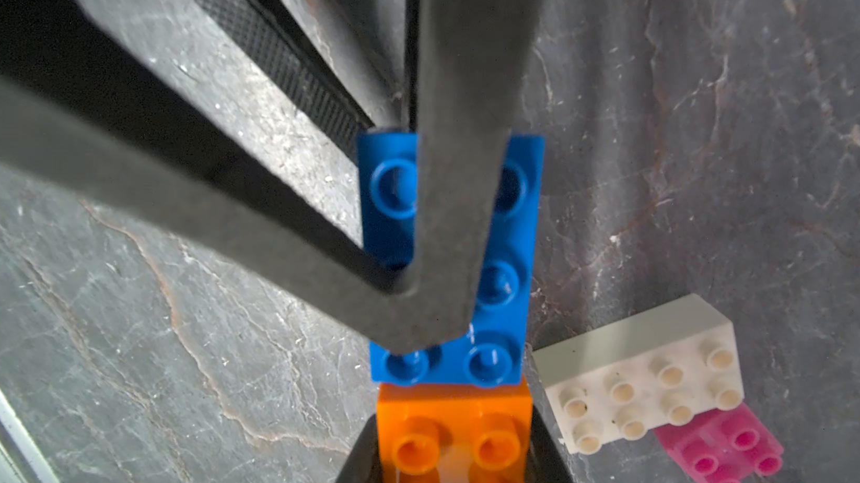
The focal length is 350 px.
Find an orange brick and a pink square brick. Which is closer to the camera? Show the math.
Orange brick: pixel (454, 431), depth ≈ 7.2 cm
Pink square brick: pixel (722, 446), depth ≈ 13.2 cm
Comparison: 7.2 < 13.2
Answer: orange brick
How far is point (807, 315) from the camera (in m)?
0.134
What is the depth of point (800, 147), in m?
0.114
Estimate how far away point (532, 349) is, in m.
0.140
